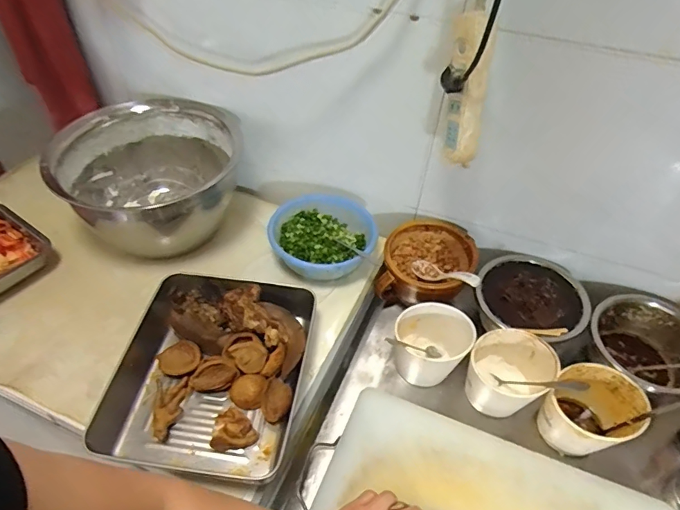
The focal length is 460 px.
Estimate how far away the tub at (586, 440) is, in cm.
66.3
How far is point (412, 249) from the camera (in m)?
0.765
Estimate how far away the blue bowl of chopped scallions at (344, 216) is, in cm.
82.1
